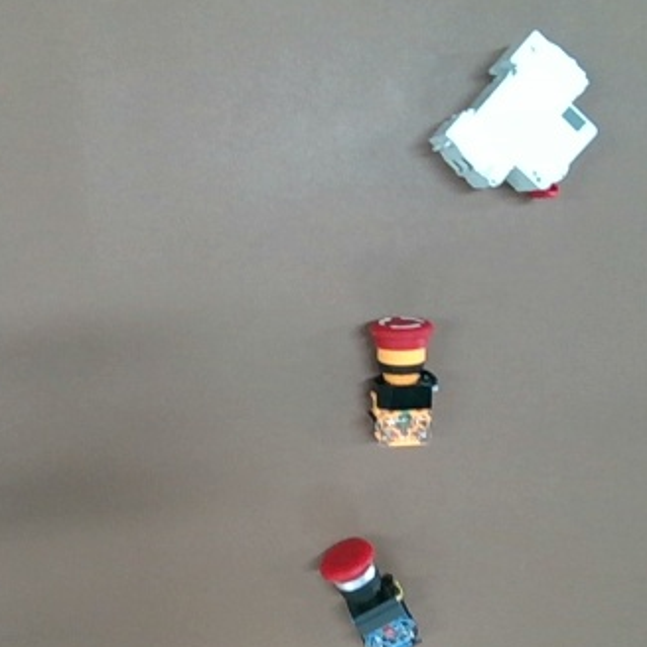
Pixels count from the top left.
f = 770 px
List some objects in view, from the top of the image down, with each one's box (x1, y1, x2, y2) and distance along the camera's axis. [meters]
white circuit breaker: [430, 32, 598, 193], 0.430 m
red emergency stop button: [371, 316, 434, 351], 0.462 m

